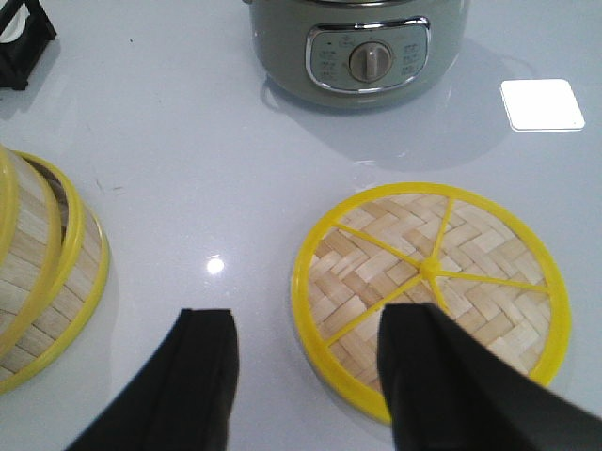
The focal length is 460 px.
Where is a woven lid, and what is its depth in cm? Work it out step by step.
Location: (402, 241)
Endpoints: (296, 325), (553, 263)
Span in the image = √((553 − 296)² + (325 − 263)²) = 264 px
True span ≈ 21.8 cm
Depth = focal length × true span / span in the image = 460 × 21.8 / 264 = 38.0 cm
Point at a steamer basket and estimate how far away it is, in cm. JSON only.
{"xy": [76, 290], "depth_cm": 38.0}
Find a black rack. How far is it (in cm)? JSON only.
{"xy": [20, 55], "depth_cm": 59.0}
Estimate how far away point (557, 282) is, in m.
0.376
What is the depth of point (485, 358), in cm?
8.1
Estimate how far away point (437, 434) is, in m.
0.072
